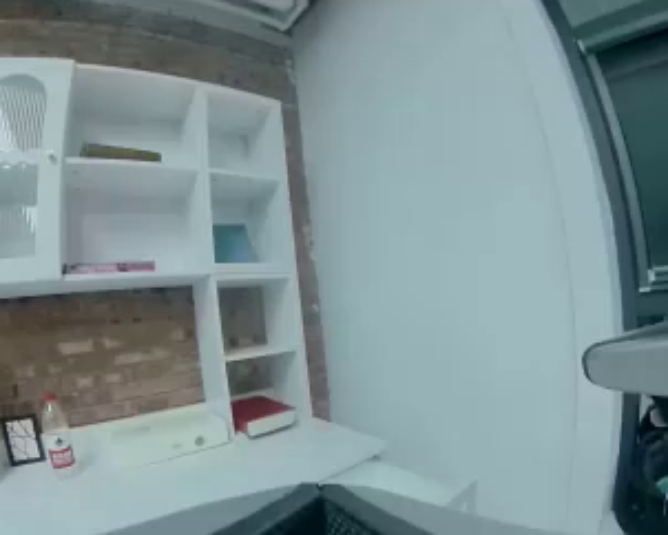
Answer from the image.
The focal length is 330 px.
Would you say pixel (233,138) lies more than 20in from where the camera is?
Yes.

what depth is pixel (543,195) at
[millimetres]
From where the picture was taken, pixel (543,195) is about 812mm away.

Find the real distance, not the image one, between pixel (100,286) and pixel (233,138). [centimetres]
The distance from pixel (100,286) to pixel (233,138) is 80.5cm.

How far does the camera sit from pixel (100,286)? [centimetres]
Looking through the camera, pixel (100,286) is about 86.6cm away.

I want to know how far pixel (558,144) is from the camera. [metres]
Measured from the camera, pixel (558,144) is 0.765m away.

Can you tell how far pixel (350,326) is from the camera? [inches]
Pixel (350,326) sits 54.4in from the camera.

